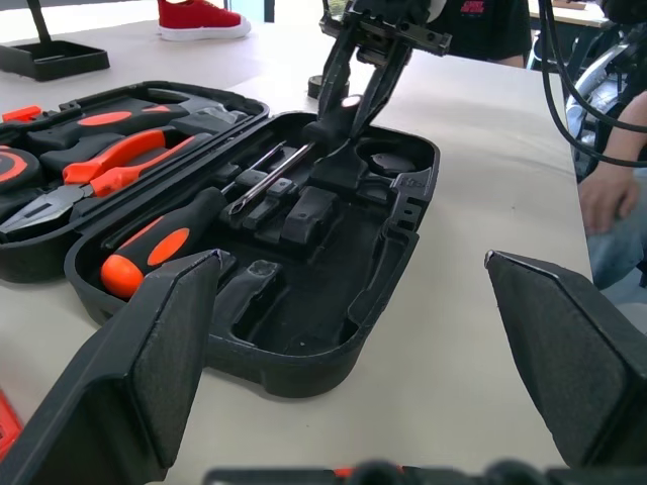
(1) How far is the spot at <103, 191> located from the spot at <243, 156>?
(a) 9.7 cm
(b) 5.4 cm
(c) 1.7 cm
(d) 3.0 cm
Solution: (a) 9.7 cm
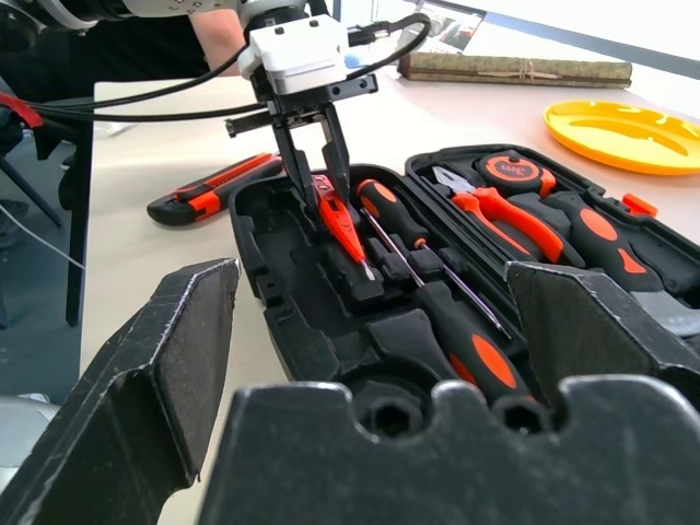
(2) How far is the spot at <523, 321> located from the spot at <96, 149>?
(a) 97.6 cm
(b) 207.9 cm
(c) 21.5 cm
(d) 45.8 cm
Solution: (d) 45.8 cm
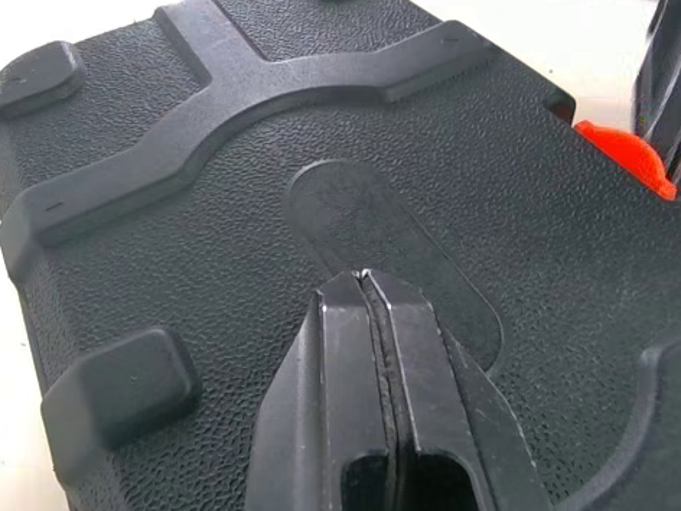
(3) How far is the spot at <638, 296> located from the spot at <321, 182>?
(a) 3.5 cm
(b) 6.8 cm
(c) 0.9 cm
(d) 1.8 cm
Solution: (b) 6.8 cm
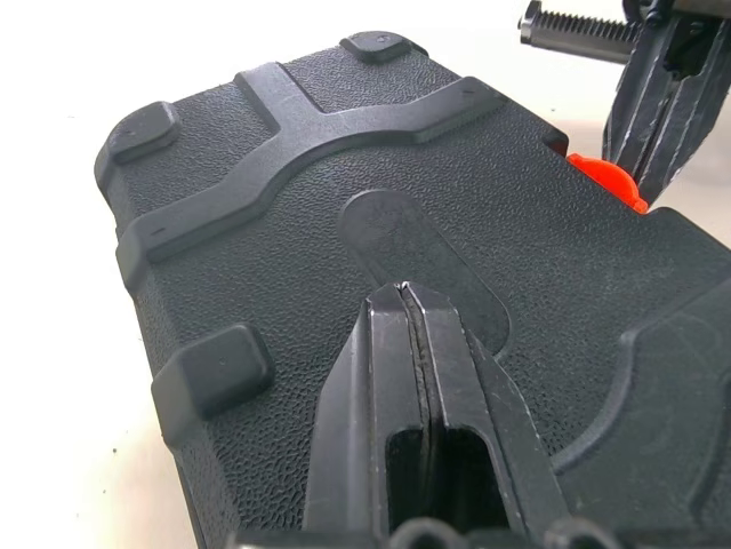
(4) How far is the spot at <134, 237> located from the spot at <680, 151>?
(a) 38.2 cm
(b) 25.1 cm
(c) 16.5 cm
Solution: (c) 16.5 cm
